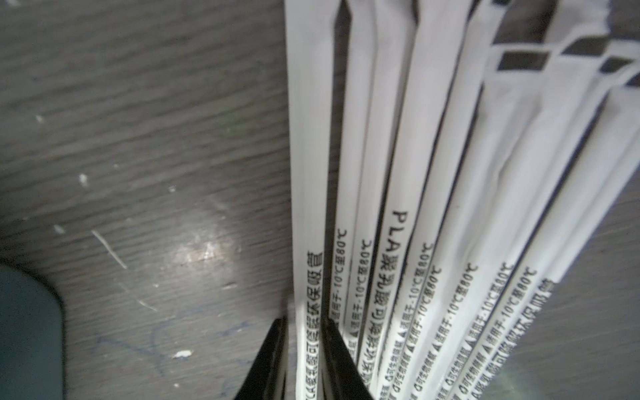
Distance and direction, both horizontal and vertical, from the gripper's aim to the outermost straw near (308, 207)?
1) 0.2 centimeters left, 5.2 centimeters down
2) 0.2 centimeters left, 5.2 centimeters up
2)
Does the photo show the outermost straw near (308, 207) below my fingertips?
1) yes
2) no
2)
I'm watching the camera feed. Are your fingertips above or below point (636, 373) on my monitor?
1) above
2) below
1)
